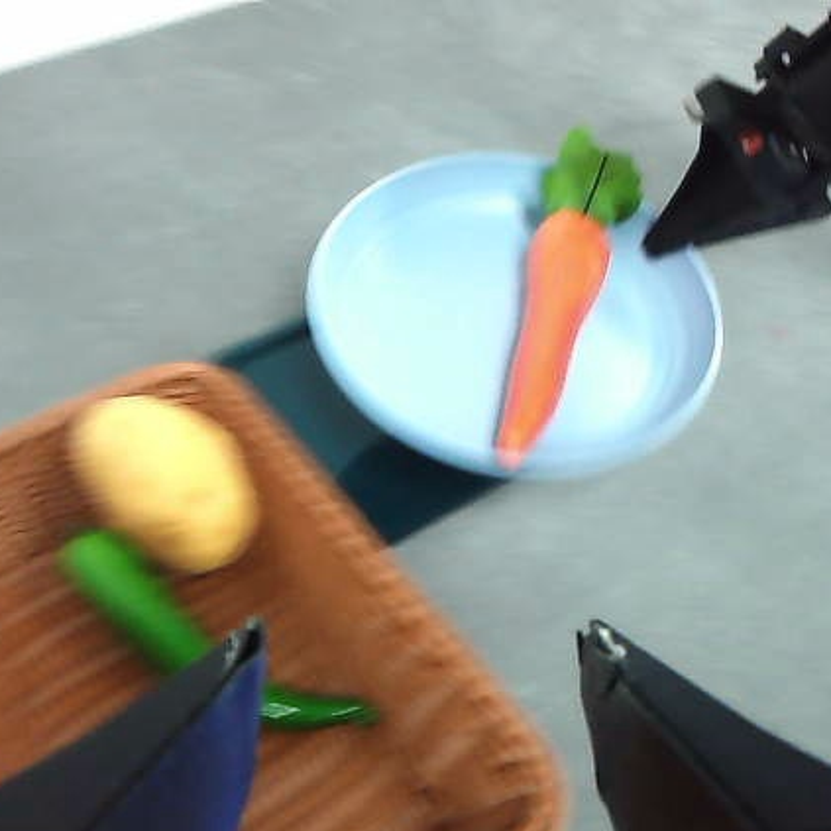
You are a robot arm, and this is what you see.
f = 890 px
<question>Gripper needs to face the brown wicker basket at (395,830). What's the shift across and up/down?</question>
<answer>1.3cm to the left, 20.3cm down</answer>
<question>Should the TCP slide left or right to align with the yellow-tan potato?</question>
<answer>left</answer>
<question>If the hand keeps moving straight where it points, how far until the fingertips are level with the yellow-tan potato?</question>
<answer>27.2cm</answer>
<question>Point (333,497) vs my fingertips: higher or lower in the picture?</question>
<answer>higher</answer>
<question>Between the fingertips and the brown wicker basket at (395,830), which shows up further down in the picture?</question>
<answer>the brown wicker basket at (395,830)</answer>
